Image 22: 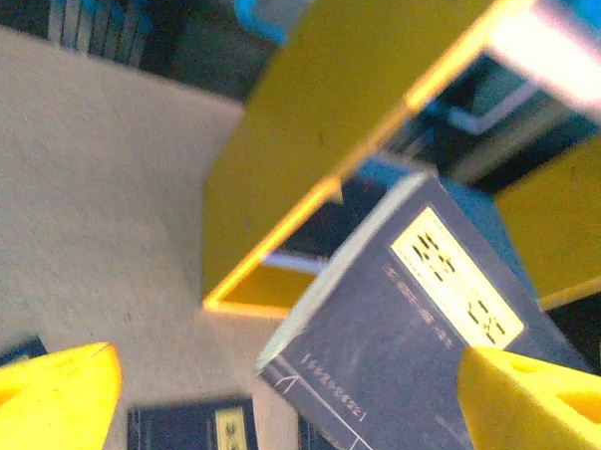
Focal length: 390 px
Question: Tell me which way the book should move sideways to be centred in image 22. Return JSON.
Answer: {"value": "left"}

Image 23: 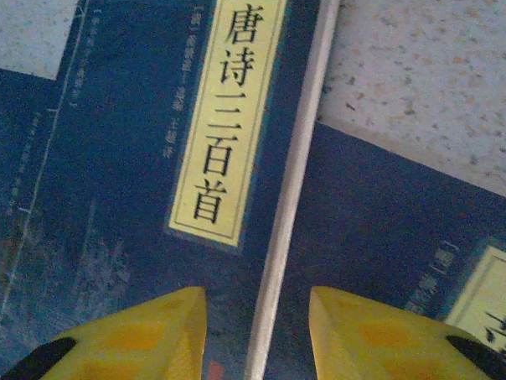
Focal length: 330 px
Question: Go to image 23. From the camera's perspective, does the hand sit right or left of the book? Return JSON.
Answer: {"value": "right"}

